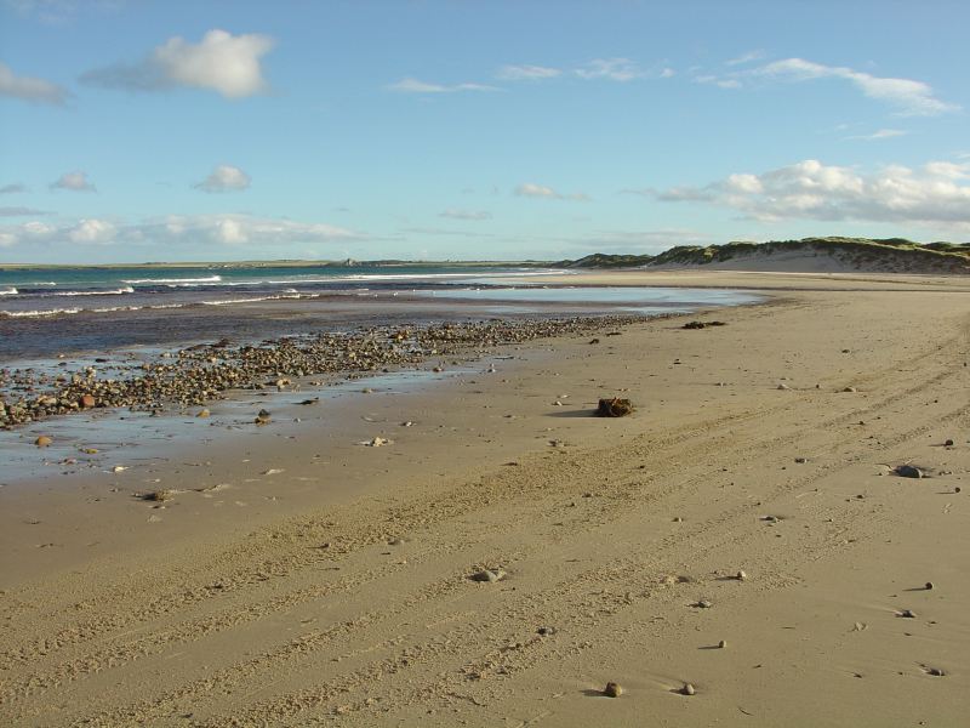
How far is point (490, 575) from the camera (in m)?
5.254
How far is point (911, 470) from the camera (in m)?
7.359
